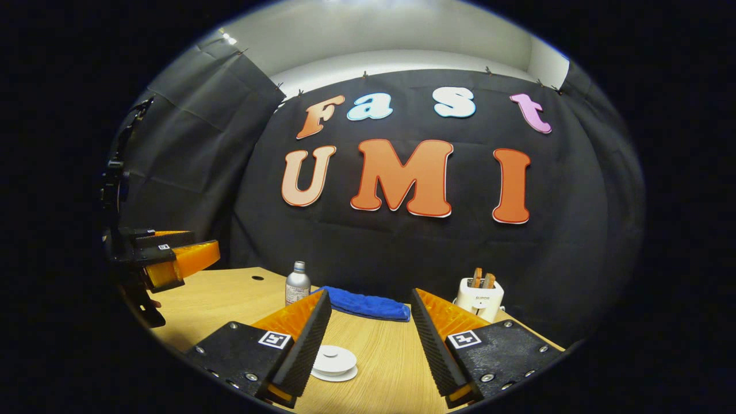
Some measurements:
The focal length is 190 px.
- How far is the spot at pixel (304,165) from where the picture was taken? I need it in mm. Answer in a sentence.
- The spot at pixel (304,165) has a depth from the camera of 898 millimetres.
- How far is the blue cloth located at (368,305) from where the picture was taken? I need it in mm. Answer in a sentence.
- The blue cloth located at (368,305) has a depth from the camera of 578 millimetres.
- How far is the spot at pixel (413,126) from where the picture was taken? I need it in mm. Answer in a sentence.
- The spot at pixel (413,126) has a depth from the camera of 706 millimetres.
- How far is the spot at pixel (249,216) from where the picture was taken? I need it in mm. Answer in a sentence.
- The spot at pixel (249,216) has a depth from the camera of 975 millimetres.
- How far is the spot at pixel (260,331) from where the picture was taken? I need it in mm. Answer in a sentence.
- The spot at pixel (260,331) has a depth from the camera of 63 millimetres.
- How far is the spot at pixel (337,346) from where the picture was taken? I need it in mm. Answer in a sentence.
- The spot at pixel (337,346) has a depth from the camera of 323 millimetres.
